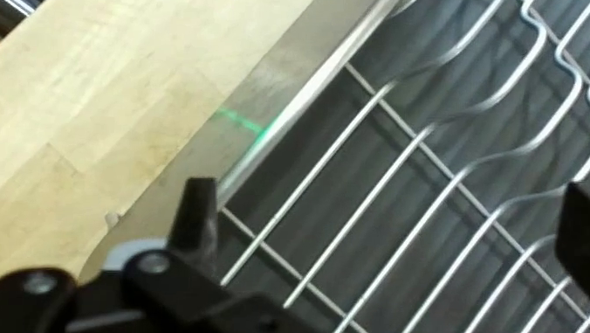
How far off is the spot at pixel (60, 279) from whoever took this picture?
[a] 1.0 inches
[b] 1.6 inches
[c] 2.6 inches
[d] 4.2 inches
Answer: d
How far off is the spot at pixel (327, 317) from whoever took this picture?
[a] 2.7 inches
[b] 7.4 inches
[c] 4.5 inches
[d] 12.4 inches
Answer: d
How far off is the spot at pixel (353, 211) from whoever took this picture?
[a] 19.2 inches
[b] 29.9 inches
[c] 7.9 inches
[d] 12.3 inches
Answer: d
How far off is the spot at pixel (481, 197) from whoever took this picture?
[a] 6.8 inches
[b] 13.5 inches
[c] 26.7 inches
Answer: b
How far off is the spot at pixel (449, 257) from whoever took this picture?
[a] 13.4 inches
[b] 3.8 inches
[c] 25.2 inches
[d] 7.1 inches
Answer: a
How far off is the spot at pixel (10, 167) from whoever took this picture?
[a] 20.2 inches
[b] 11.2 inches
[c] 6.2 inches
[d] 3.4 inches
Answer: b
